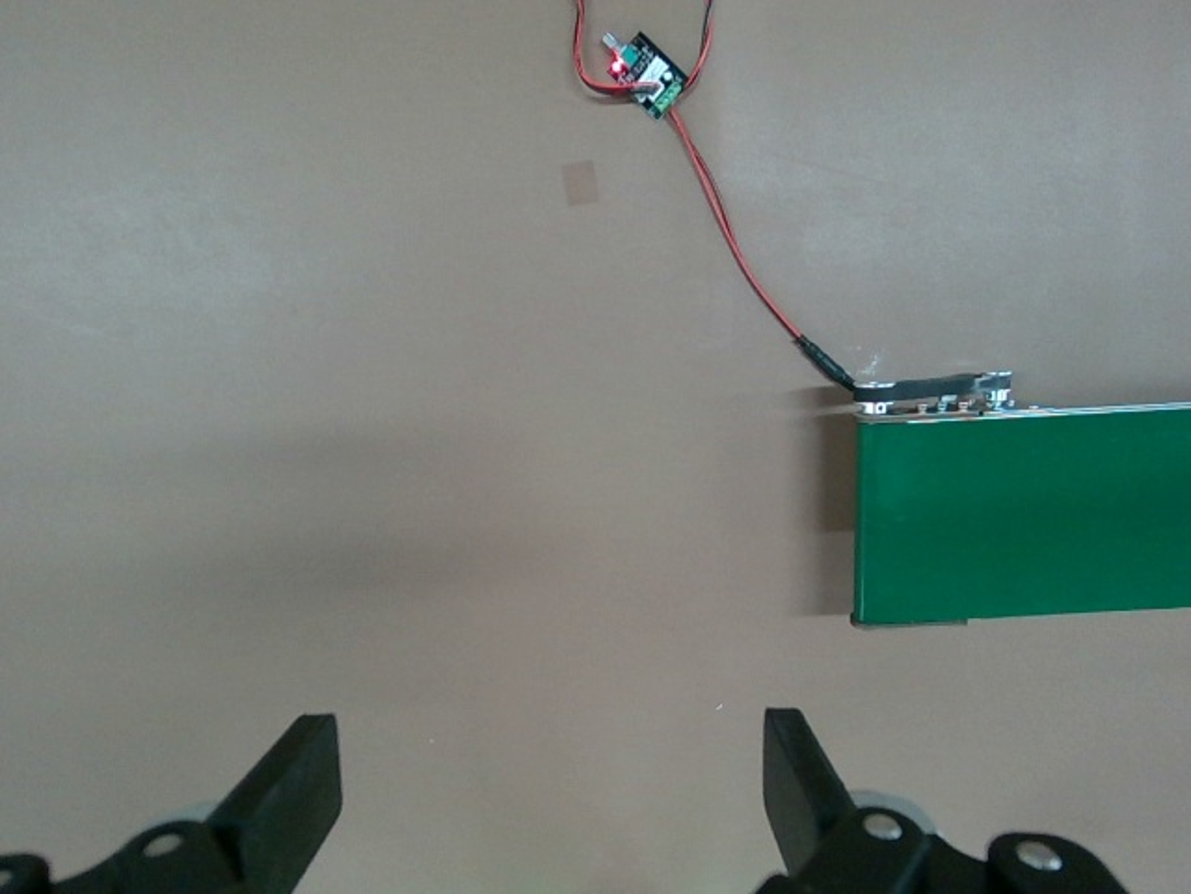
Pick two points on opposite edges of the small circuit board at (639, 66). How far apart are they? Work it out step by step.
Physical size ≈ 6.6 cm
Endpoints: (607, 34), (674, 102)
Size in the image = √((674 - 607)² + (102 - 34)²) = 95 px
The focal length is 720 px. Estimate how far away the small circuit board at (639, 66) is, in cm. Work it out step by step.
Distance from the camera = focal length × physical size / size in the image = 720 × 6.6 / 95 = 50.0 cm
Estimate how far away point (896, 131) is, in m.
0.520
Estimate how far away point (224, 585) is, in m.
0.589
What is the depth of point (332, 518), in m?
0.578
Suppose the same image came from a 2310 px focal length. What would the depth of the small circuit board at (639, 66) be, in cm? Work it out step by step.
Distance from the camera = focal length × physical size / size in the image = 2310 × 6.6 / 95 = 160.5 cm
